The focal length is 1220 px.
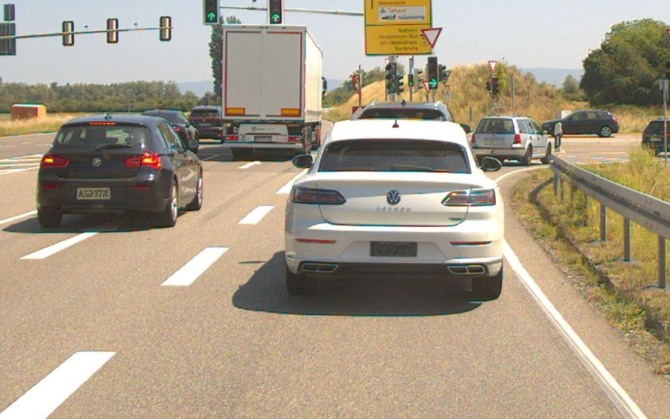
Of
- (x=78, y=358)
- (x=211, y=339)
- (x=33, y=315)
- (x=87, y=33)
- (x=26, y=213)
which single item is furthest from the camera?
(x=87, y=33)

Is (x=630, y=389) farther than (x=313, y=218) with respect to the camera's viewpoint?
No

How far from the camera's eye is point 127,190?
15156 mm

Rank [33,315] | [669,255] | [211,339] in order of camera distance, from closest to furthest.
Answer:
1. [211,339]
2. [33,315]
3. [669,255]

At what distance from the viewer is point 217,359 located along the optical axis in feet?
25.0

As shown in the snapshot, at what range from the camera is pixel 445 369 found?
7.39m

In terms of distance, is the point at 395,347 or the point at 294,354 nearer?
the point at 294,354

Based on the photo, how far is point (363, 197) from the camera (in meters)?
9.29

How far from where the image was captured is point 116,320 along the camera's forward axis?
9.07m

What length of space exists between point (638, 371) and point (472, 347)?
46.5 inches

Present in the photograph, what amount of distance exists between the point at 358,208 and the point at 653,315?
7.82 ft

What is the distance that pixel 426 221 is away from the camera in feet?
30.5

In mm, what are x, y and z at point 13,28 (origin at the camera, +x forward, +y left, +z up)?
(69910, 18308, 9871)

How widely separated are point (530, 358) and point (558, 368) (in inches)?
18.1

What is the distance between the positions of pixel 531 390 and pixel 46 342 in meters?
3.38

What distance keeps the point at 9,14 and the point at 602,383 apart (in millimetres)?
66881

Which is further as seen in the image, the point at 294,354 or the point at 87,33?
the point at 87,33

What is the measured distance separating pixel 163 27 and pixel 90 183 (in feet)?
183

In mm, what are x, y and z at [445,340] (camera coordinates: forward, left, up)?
(8265, -746, -837)

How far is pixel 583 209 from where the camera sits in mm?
16979

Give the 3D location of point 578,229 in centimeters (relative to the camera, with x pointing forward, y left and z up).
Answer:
(1633, -328, -26)

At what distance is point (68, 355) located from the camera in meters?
7.78

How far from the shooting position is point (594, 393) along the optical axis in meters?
6.89
